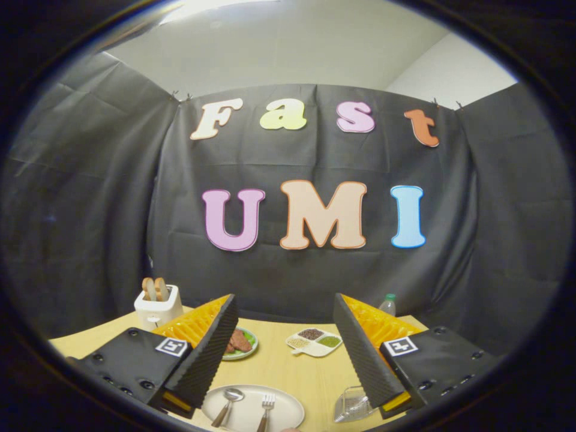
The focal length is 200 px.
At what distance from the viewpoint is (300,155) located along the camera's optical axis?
32.15 inches

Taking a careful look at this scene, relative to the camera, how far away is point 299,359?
1.365ft

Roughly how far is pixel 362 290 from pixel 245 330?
0.502 m

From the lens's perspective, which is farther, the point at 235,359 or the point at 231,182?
the point at 231,182

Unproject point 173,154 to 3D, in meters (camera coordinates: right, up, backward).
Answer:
(-0.623, 0.390, -0.892)

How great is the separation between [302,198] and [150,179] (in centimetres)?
84.0

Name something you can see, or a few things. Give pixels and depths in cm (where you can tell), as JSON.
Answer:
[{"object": "white plate", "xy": [287, 414]}, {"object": "wire cutlery holder", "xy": [351, 405]}, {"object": "spoon", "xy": [231, 396]}, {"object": "small bottle", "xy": [387, 305], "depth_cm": 45.4}, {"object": "wooden table", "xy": [275, 366], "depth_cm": 38.3}, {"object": "divided snack tray", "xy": [315, 342], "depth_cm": 50.0}]

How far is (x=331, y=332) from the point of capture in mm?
565

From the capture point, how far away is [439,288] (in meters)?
0.638

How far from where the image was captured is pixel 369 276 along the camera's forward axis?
73.0cm

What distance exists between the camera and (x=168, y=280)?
82.5cm

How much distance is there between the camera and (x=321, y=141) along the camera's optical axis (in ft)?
2.672

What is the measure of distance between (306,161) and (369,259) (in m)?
0.538

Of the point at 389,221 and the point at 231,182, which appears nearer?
the point at 389,221

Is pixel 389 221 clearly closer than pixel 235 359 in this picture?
No

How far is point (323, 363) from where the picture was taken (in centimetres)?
38.7

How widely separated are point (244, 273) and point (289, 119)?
0.843 meters

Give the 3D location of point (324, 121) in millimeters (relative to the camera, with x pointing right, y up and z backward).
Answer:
(172, 517, -825)
